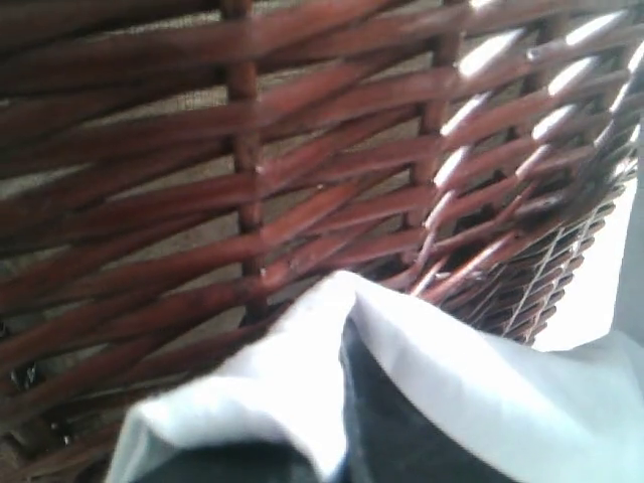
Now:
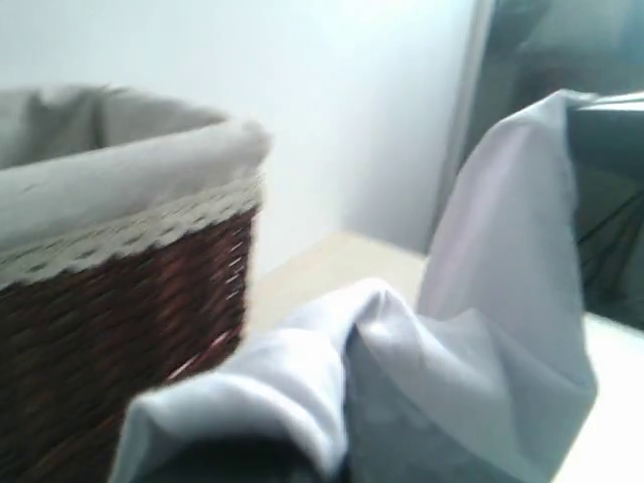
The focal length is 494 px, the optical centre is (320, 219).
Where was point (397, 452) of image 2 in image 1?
on the gripper
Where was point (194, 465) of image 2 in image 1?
on the gripper
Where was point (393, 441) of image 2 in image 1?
on the gripper
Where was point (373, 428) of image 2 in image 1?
on the gripper
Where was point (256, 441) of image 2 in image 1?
on the gripper
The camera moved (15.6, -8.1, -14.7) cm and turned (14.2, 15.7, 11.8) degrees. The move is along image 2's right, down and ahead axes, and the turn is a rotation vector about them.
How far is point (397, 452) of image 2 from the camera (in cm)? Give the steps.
Match in image 1: it moves with the camera, so can't triangulate
Depth: about 6.5 cm
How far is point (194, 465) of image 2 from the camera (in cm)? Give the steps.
Match in image 1: it moves with the camera, so can't triangulate
Depth: about 6.1 cm
